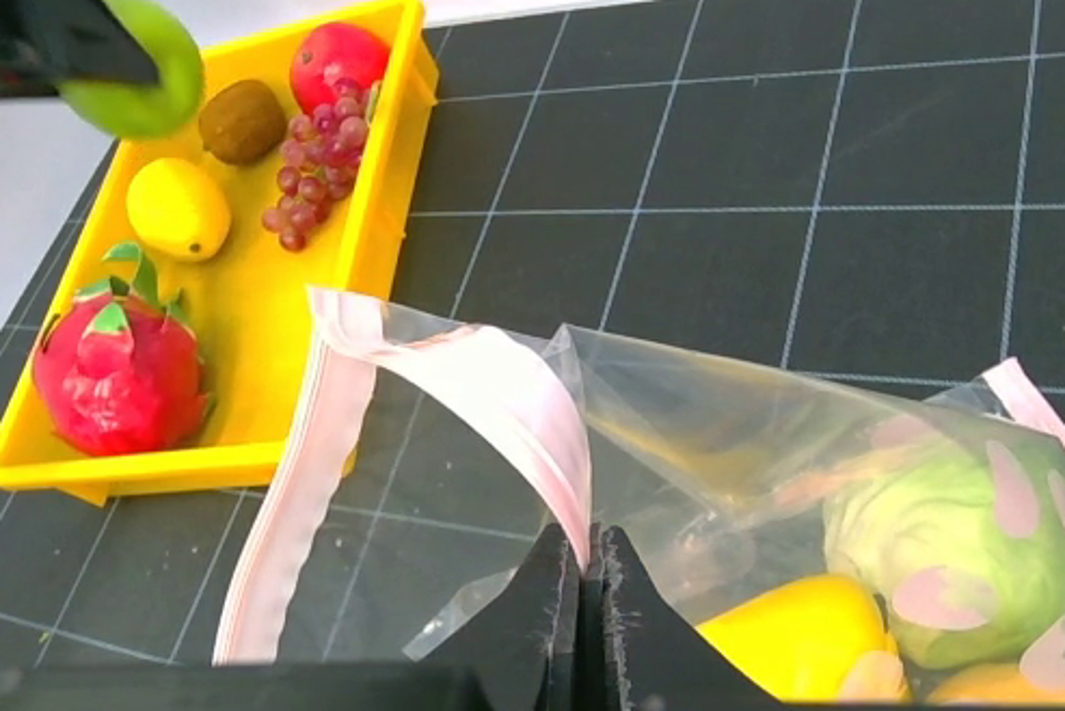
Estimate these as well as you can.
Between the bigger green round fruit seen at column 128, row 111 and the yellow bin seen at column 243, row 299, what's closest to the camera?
The bigger green round fruit, by the look of it.
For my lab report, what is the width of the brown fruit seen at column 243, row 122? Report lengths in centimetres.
Probably around 6.5 cm.
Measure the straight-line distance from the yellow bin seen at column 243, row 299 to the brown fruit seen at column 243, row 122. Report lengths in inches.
They're about 5.9 in apart.
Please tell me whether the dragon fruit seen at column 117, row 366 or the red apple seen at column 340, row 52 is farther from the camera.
The red apple, it's more distant.
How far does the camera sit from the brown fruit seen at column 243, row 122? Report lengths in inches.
Around 25.2 in.
